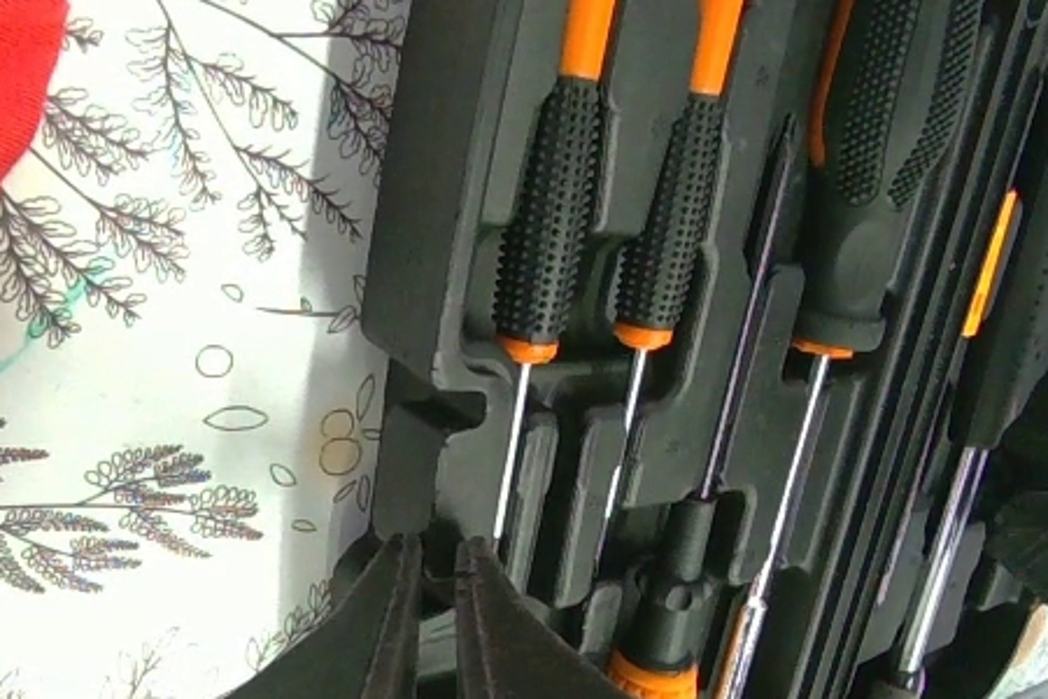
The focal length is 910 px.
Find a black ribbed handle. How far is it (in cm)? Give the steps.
Location: (539, 243)
Edges: (518, 211), (587, 226)
Span in pixels = √((587 - 518)² + (226 - 211)²) = 71 px
Actual span ≈ 1.2 cm
Distance from the camera = focal length · actual span / span in pixels = 910 · 1.2 / 71 = 15.4 cm
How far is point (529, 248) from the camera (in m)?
0.147
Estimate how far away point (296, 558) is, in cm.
17.2
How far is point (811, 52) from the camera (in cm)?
18.3
